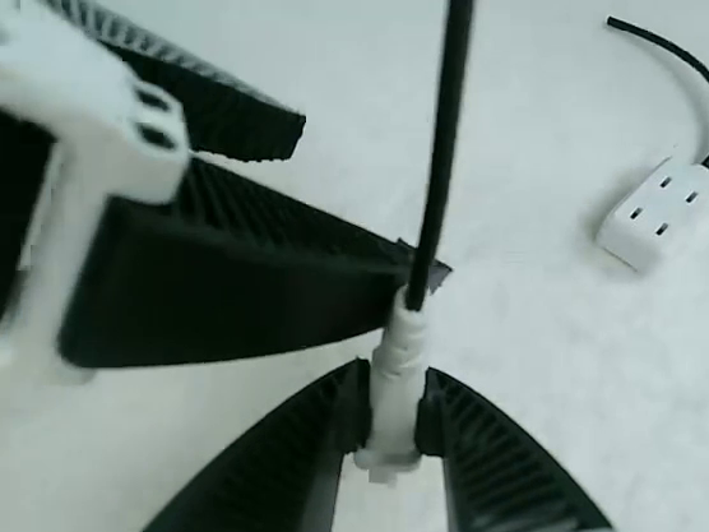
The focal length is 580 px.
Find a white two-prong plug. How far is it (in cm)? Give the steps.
Pixel: (393, 415)
Endpoints: (369, 381), (424, 386)
Span in pixels = √((424 - 369)² + (386 - 381)²) = 55 px
True span ≈ 1.2 cm
Depth = focal length × true span / span in pixels = 580 × 1.2 / 55 = 12.7 cm
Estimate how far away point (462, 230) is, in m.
0.268
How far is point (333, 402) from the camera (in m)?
0.118
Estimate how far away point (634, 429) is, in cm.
21.7
